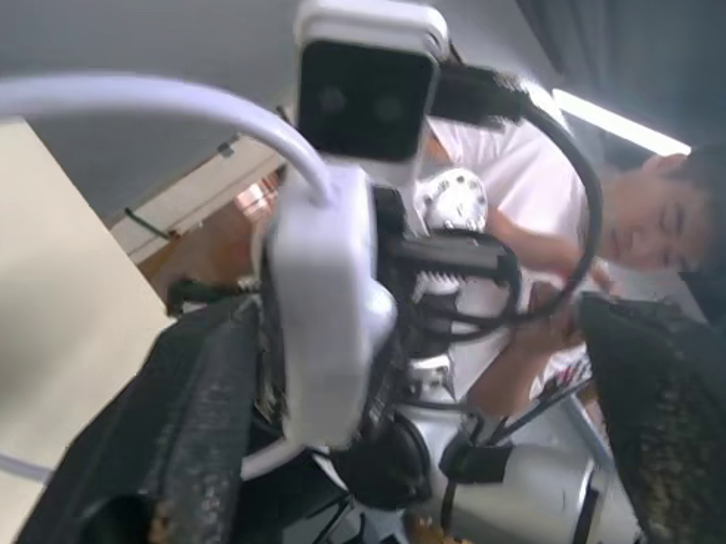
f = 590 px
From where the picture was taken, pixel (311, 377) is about 9.6 cm away.
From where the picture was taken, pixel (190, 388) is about 7.0 cm away.
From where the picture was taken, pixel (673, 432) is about 7.3 cm away.
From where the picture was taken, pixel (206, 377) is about 7.5 cm away.
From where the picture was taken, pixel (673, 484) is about 7.2 cm away.
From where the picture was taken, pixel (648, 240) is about 84.1 cm away.
